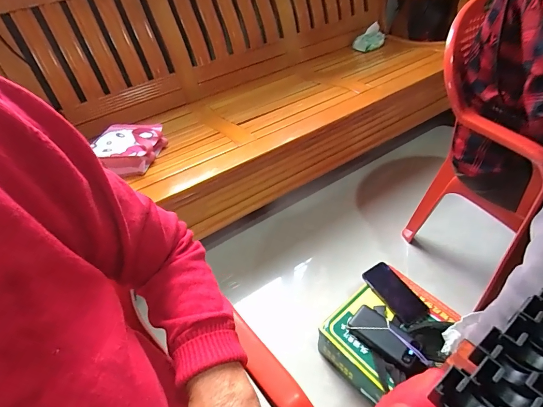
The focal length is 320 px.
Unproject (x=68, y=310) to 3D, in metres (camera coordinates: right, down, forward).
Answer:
(-0.112, 0.059, 0.178)

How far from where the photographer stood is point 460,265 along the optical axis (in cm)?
99.3

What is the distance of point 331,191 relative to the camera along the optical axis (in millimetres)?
1312

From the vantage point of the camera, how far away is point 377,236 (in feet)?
3.777

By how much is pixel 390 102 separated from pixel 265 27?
727 millimetres

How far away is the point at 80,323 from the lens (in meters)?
0.182

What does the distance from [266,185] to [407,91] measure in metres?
0.664

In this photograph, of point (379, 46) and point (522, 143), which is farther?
point (379, 46)

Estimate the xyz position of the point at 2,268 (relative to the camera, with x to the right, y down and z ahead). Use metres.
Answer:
(-0.127, 0.031, 0.153)

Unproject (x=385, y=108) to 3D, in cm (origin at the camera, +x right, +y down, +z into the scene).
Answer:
(43.0, -35.8, 122.2)

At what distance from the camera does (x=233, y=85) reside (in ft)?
4.774

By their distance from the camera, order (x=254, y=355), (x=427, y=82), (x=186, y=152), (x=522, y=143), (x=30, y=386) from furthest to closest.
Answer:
(x=427, y=82) → (x=186, y=152) → (x=522, y=143) → (x=254, y=355) → (x=30, y=386)

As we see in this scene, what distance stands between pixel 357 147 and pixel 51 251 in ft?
3.827

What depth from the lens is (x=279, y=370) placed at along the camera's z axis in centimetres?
36.5

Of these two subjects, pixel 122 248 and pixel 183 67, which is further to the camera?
pixel 183 67

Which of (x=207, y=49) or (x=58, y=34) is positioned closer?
(x=58, y=34)

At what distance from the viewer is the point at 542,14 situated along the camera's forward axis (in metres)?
0.516

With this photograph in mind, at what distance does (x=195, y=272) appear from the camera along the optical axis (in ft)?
1.050

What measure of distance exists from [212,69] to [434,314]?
1244 millimetres

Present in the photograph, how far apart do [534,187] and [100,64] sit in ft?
4.429

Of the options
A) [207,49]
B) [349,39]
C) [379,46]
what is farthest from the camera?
[349,39]

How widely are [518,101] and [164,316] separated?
700 millimetres

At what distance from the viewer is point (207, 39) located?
137.3 cm
